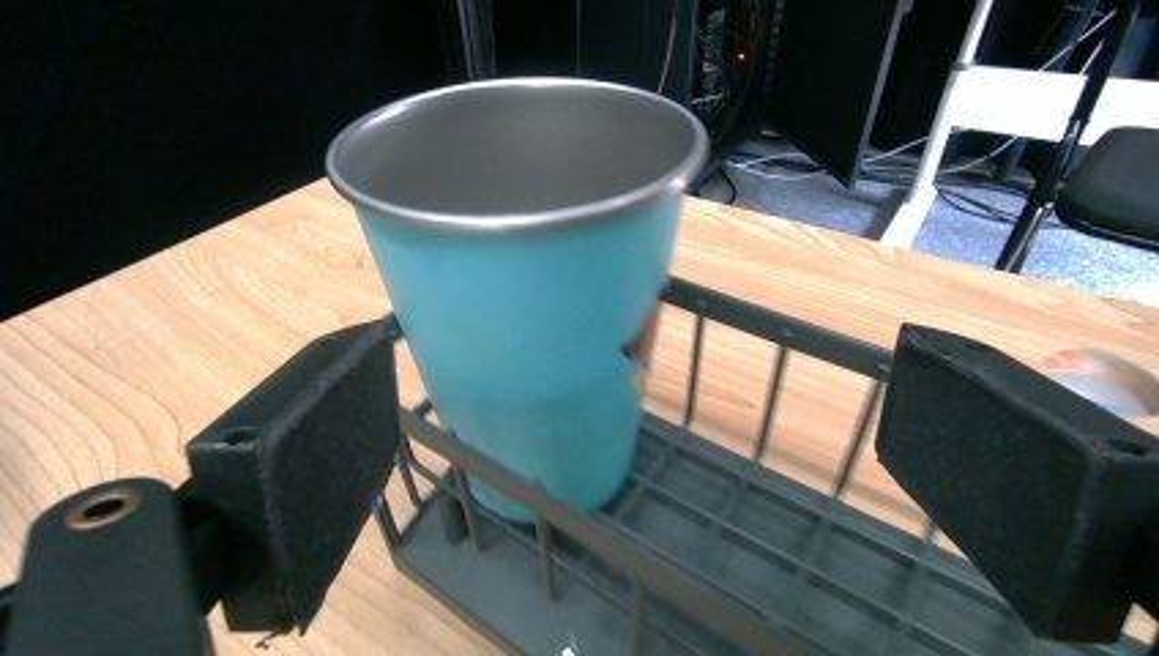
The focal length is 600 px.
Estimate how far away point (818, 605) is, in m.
0.168
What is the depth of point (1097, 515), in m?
0.061
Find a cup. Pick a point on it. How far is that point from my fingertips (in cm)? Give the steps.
Where the fingertips would meet: at (625, 362), depth ~ 11.2 cm
Cup: at (528, 288), depth ~ 11.7 cm
Forward = object depth - fingertip depth = 11.7 - 11.2 = 0.5 cm
Right of the fingertips ~ -1.9 cm
Down from the fingertips ~ -1.4 cm
Total distance = sqrt(forward**2 + right**2 + down**2) = sqrt(0.5**2 + (-1.9)**2 + (-1.4)**2) = 2.4 cm
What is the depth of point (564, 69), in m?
1.411
